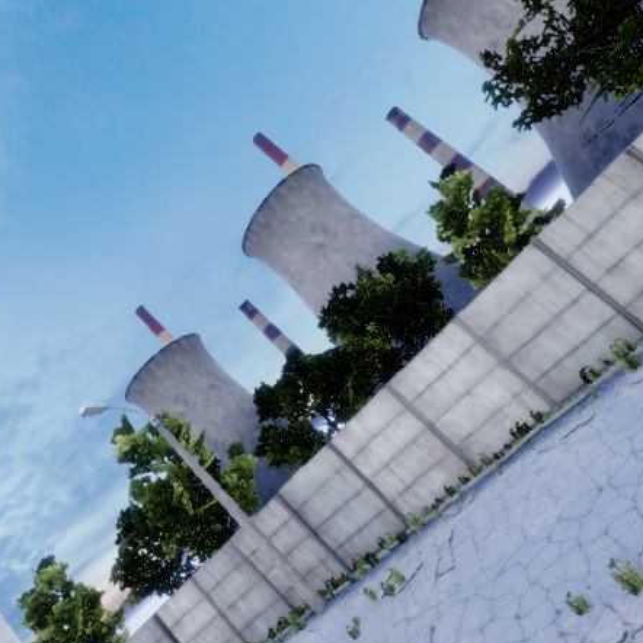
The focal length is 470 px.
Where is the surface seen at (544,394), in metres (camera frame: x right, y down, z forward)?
(6.19, 2.16, 13.98)

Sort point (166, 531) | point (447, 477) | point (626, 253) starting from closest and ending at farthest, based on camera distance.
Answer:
point (626, 253), point (447, 477), point (166, 531)

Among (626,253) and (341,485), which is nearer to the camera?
(626,253)

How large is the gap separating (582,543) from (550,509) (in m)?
1.65

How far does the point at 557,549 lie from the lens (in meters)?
8.28

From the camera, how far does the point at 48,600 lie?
80.4ft

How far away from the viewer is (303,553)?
53.8 ft

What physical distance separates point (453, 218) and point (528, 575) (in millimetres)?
13707

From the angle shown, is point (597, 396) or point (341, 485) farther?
point (341, 485)

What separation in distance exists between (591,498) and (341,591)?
9.62 metres

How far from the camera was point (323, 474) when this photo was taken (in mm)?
16068

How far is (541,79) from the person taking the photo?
17.5 m

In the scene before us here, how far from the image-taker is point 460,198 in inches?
722

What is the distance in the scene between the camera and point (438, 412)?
14.9 m

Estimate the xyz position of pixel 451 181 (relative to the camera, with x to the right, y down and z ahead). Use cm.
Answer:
(480, -526, 1895)

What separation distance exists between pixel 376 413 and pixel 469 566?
591 cm

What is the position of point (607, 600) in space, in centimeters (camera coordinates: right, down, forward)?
(374, 374, 650)

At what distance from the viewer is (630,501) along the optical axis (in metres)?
7.93

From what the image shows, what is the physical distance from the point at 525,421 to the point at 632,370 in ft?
10.2

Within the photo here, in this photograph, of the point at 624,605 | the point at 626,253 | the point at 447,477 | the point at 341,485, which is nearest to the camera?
the point at 624,605

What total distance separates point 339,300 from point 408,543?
964 centimetres

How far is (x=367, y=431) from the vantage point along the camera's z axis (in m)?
15.5

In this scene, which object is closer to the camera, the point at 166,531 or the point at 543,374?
the point at 543,374
